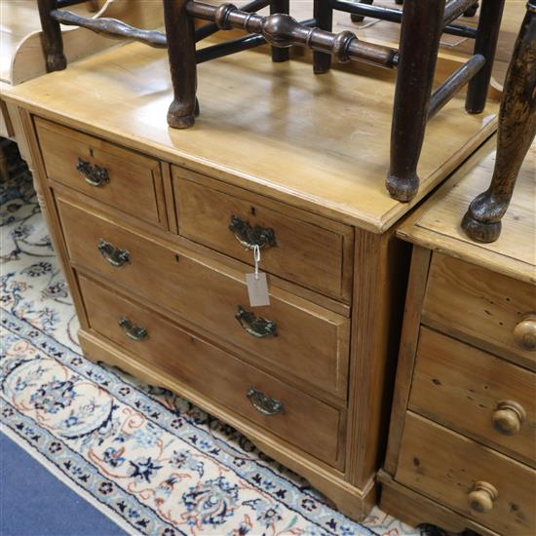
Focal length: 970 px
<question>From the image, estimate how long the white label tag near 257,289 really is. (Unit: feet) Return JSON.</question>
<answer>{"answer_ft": 0.2}</answer>
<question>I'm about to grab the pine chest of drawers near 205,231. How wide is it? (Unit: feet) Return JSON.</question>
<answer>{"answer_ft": 3.3}</answer>
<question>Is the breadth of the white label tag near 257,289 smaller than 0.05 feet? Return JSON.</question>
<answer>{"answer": false}</answer>
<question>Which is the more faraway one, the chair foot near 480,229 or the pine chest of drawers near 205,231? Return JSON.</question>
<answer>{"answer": "pine chest of drawers"}</answer>
